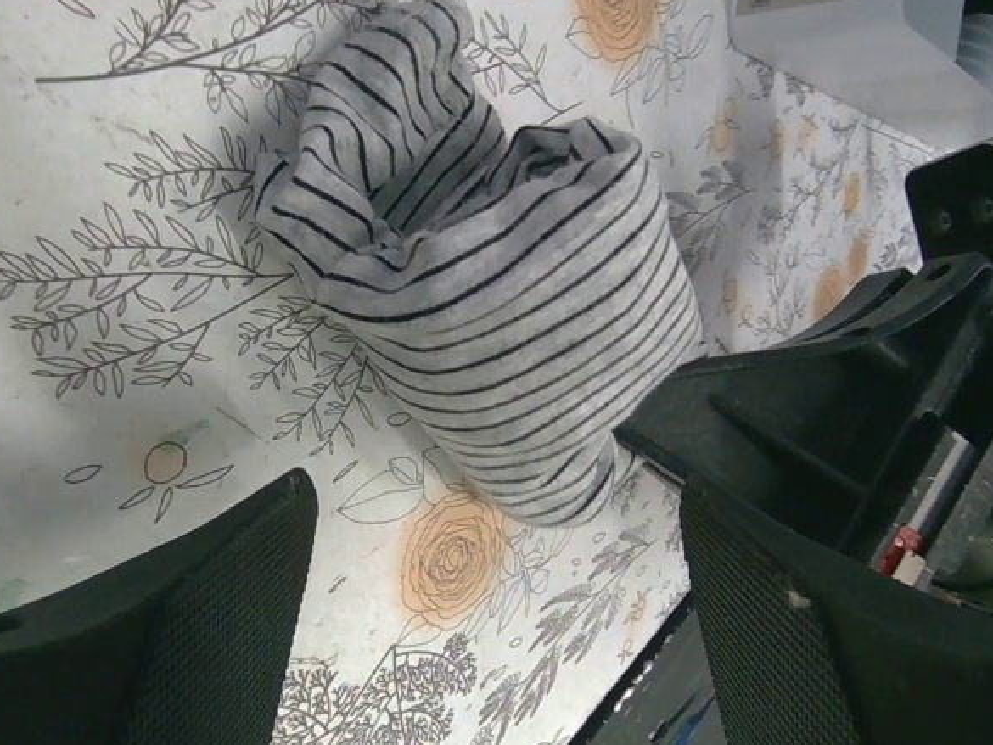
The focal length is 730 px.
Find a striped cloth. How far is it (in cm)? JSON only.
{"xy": [474, 243], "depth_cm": 12.9}
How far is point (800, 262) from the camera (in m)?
0.339
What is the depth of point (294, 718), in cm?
17.4
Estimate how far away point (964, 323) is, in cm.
20.0
